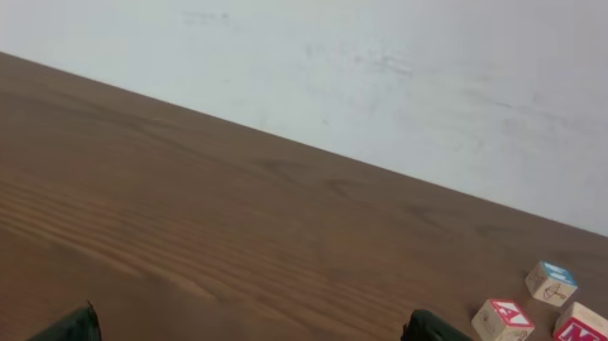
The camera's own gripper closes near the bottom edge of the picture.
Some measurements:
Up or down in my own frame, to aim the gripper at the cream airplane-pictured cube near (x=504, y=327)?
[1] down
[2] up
[1] down
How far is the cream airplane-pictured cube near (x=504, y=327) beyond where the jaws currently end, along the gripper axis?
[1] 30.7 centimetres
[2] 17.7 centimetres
[2] 17.7 centimetres
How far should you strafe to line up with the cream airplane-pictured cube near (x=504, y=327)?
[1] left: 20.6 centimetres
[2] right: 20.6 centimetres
[2] right: 20.6 centimetres
